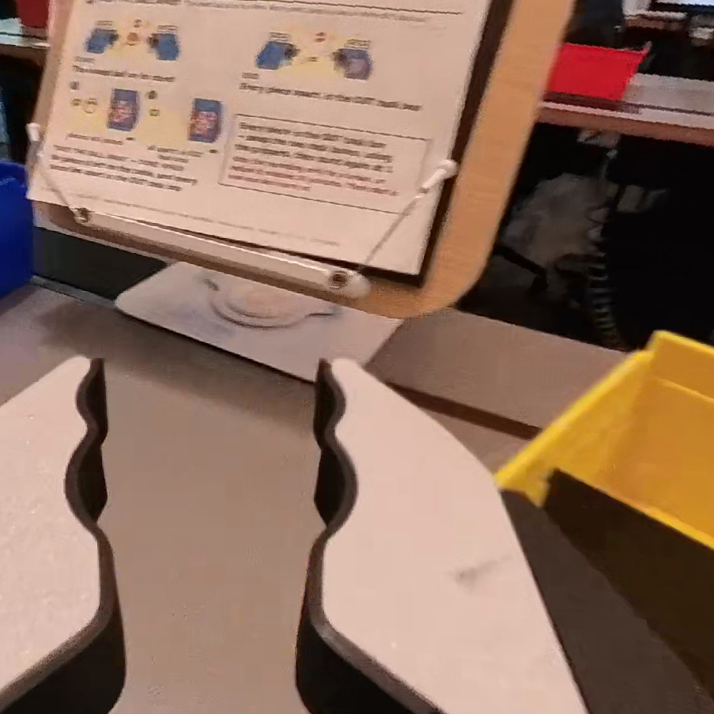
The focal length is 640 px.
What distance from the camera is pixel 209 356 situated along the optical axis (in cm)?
49.7

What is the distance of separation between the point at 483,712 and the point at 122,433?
0.373m

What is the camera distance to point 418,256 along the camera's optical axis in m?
0.407

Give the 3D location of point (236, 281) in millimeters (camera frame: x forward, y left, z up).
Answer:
(597, 121, 69)

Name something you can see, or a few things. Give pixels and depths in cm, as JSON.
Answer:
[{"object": "tan wooden document stand", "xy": [241, 327], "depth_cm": 53.7}]

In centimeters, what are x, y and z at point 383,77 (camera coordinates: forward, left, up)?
(41.6, -0.8, 16.8)

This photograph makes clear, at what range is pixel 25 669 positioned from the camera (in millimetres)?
58

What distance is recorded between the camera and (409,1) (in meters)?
0.415

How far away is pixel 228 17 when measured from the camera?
0.430m

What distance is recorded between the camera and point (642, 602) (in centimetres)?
31.2

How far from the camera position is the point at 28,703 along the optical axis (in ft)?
0.186

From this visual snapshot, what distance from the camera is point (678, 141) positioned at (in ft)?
5.238
